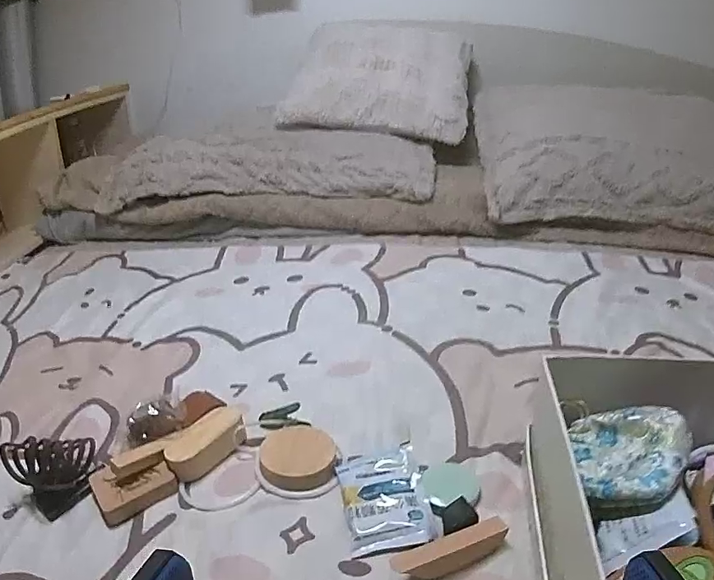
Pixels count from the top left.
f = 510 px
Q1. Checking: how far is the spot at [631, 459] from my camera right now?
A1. Roughly 28.7 cm.

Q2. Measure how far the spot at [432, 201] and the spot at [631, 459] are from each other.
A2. About 67.6 cm.

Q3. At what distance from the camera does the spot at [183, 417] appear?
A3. It's 46.3 cm away.

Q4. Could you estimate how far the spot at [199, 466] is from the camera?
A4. Roughly 41.0 cm.

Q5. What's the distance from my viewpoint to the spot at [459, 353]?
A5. About 56.1 cm from the camera.

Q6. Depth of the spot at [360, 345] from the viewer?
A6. 58.6 cm from the camera.

